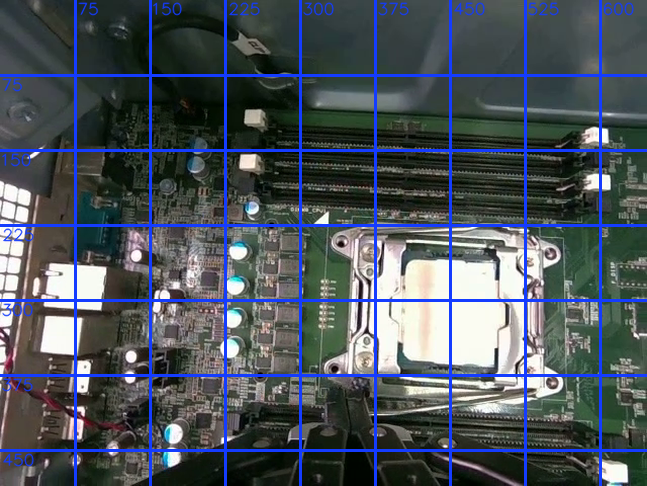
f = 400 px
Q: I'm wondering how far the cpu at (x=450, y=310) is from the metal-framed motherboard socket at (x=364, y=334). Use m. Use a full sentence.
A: The vector from the metal-framed motherboard socket at (x=364, y=334) to the cpu at (x=450, y=310) has a length of 0.038 m.
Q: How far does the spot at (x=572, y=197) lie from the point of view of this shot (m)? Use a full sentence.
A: The spot at (x=572, y=197) has a depth from the camera of 0.177 m.
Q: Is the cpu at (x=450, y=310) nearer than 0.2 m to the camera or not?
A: Yes
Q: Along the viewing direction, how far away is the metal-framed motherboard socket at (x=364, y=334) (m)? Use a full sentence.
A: The metal-framed motherboard socket at (x=364, y=334) sits 0.174 m from the camera.
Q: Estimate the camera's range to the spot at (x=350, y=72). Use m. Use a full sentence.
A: From the lens, the spot at (x=350, y=72) is about 0.168 m away.
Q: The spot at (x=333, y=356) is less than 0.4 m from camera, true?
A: Yes
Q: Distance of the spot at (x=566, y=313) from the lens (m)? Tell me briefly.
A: The depth at the spot at (x=566, y=313) is 0.178 m.
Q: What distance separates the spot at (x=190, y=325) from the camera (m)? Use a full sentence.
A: In this image, the depth of the spot at (x=190, y=325) is roughly 0.179 m.
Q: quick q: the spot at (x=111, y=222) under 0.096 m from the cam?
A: No
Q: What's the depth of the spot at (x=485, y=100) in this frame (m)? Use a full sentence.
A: Along the camera's viewing axis, the spot at (x=485, y=100) is 0.179 m out.
